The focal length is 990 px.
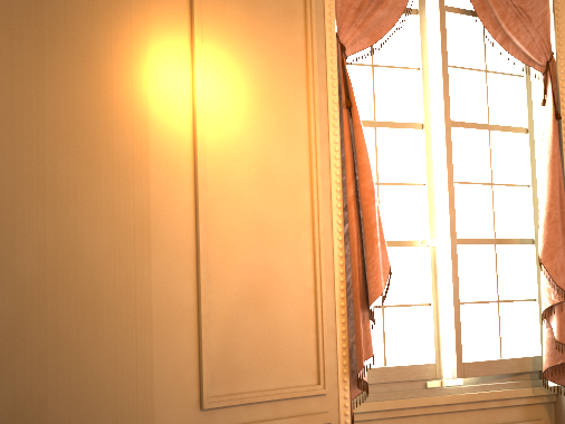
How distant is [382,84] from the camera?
5.15 m

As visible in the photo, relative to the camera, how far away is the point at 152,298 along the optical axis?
156 inches

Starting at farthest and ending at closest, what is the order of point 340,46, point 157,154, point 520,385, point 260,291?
point 520,385, point 340,46, point 260,291, point 157,154

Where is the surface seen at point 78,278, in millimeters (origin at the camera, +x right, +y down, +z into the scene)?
(-735, 241, 3686)

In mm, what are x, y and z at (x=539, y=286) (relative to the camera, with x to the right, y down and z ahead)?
(1412, 408, 5336)

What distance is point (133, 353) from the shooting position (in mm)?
3872

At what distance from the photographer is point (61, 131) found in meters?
3.67

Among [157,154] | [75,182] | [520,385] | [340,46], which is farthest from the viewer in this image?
[520,385]

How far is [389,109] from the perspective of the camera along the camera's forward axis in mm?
5149

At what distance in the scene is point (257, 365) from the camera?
4339 millimetres

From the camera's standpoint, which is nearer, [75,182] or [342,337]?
[75,182]

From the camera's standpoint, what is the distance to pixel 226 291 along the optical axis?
4261mm

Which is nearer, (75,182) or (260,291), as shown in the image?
(75,182)

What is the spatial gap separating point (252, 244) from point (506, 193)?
1645mm

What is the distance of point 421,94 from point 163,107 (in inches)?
65.4

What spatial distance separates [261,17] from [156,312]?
146 centimetres

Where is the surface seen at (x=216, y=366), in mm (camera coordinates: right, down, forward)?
(-274, 646, 4188)

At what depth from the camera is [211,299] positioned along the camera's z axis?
4.20 m

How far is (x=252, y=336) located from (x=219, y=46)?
127cm

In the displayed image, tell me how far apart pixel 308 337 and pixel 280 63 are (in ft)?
4.16

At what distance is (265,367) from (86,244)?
1063mm

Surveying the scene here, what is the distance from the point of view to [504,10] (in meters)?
5.16

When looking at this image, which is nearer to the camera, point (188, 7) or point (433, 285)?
point (188, 7)
